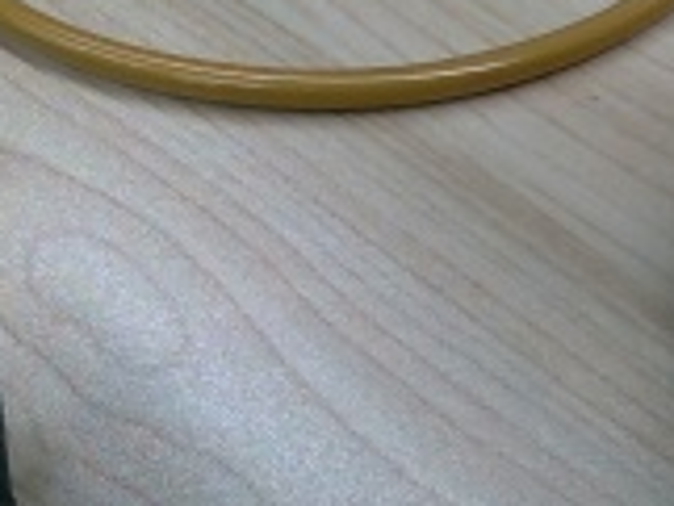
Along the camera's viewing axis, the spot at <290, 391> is 4 in out.
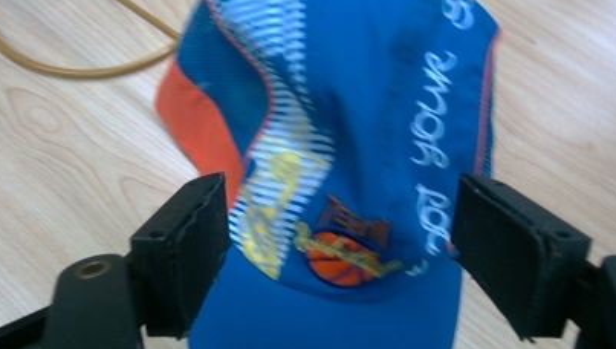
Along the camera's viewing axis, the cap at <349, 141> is 5 in out.
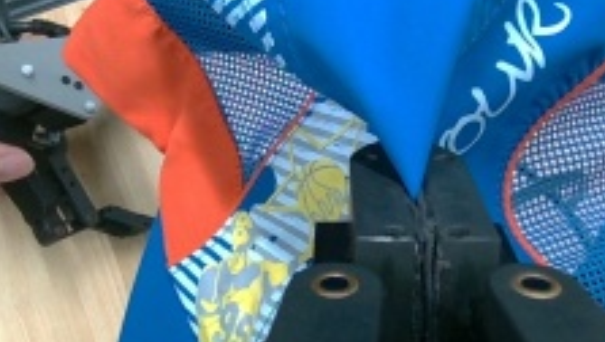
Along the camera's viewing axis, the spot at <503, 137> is 5 in out.
